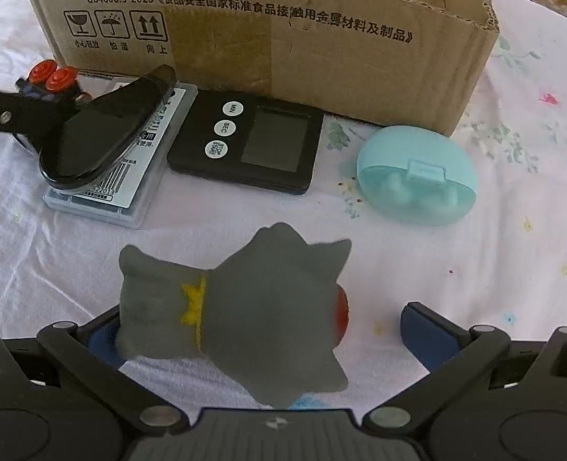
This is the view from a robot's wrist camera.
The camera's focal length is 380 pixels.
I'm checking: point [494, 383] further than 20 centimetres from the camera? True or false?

False.

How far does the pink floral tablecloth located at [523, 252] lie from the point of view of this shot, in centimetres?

16.9

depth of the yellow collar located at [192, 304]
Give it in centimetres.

11.1

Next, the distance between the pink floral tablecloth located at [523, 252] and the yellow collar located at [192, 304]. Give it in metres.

0.158

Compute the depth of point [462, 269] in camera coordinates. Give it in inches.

6.5

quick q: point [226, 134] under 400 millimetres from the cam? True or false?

True.

